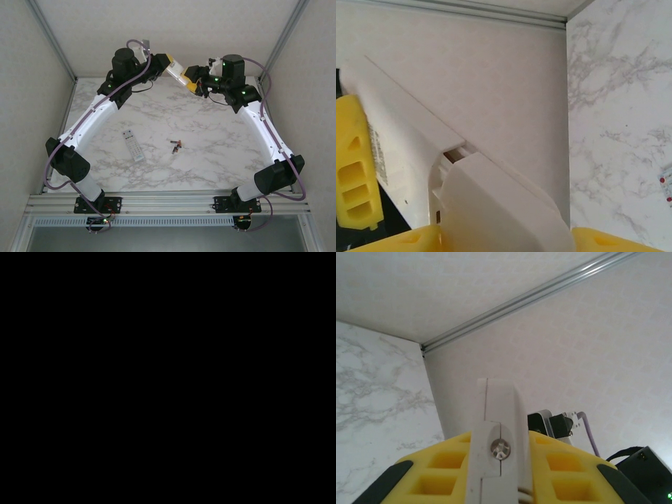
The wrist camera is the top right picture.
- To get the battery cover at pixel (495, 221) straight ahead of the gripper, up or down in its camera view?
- up
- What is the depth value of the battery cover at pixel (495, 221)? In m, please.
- approximately 0.066 metres
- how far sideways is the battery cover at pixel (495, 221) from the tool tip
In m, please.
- left 0.003 metres
